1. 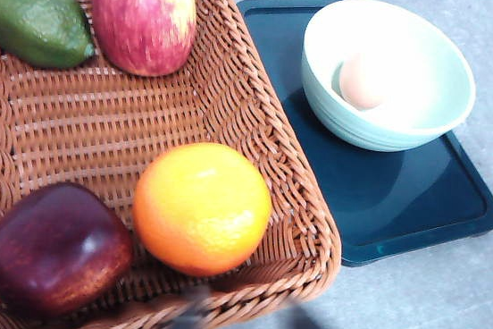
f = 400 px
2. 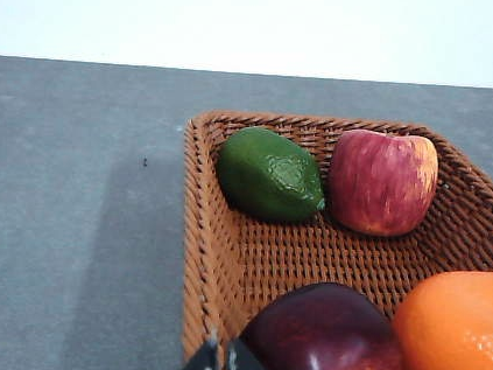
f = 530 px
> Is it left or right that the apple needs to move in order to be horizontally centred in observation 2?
left
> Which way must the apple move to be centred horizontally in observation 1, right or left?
right
